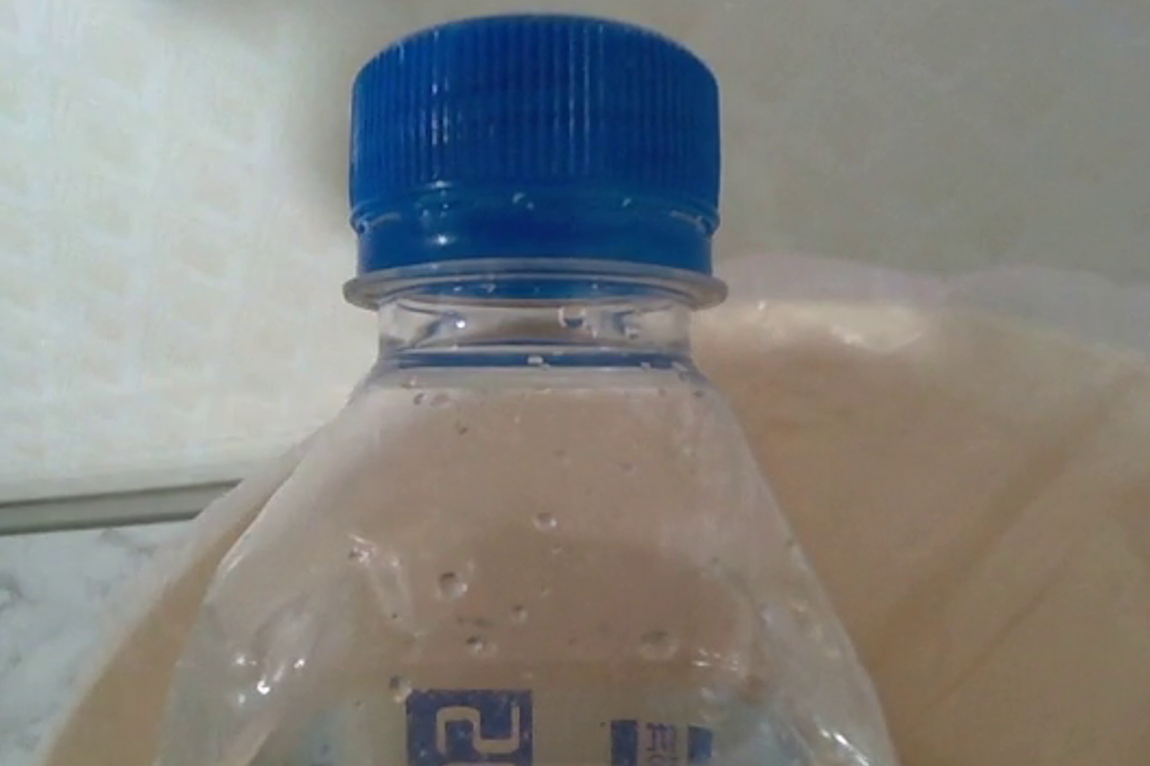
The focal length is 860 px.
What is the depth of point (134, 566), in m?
0.605
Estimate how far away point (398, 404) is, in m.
0.078
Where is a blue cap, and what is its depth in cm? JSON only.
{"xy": [516, 138], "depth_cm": 7.2}
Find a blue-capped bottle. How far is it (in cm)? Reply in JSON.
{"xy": [524, 727], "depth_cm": 6.2}
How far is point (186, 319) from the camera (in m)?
0.488
